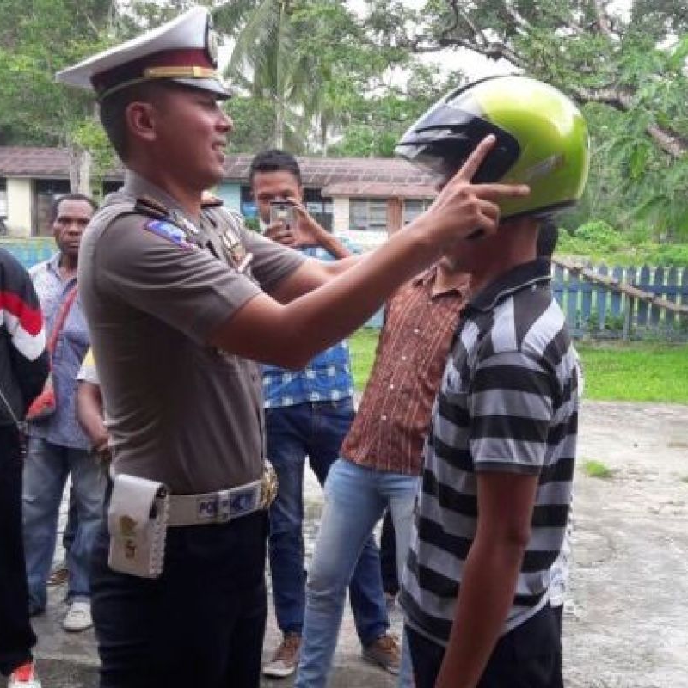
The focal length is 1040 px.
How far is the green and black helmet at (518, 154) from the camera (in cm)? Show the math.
Endpoints: (395, 146), (589, 146)
Actual size ≈ 35.3 cm
Size in pixels = 589 - 395 = 194 px
Distance = focal length · actual size / size in pixels = 1040 · 35.3 / 194 = 189.2 cm
